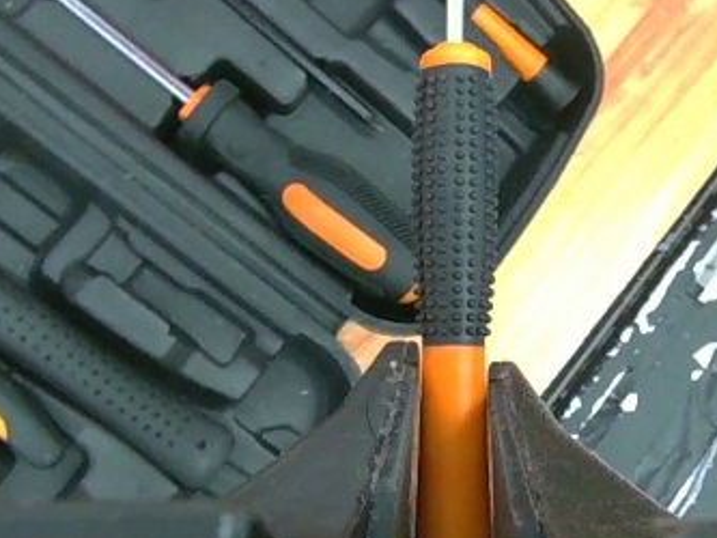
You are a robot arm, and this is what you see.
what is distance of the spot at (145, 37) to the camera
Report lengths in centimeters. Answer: 27.6 centimeters
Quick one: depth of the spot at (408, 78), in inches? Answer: 11.7 inches
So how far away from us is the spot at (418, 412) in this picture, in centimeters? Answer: 12.0 centimeters
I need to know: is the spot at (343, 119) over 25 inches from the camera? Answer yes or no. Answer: no
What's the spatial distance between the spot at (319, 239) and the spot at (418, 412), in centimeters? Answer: 16.0 centimeters
